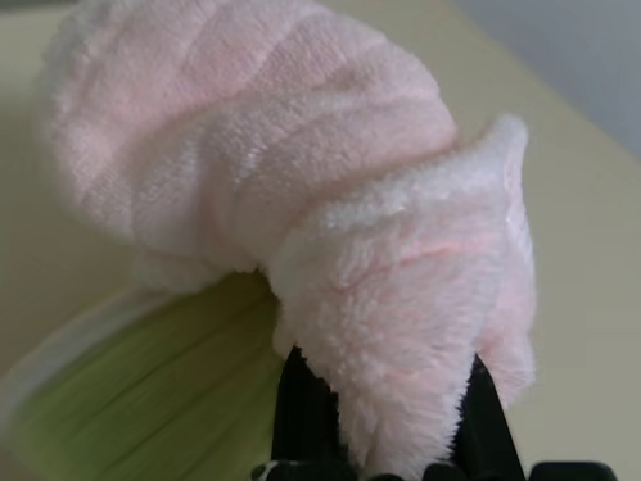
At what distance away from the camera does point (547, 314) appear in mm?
398

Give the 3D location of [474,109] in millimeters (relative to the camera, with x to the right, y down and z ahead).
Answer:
(188, -159, 620)

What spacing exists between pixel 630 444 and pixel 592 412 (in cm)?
3.4

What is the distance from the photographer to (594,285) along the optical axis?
0.470 m

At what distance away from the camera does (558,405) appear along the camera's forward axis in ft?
1.077

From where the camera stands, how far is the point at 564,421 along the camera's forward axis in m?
0.322

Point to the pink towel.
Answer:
(275, 176)

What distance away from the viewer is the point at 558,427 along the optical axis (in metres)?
0.315

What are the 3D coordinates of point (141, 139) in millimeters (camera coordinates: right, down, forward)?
(-42, -24, 121)

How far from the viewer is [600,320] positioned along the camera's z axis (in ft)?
1.420

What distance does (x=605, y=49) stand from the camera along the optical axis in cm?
71.2

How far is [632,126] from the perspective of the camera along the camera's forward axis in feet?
2.355

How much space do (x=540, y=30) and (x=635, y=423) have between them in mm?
606

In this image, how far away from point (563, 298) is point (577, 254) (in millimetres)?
89
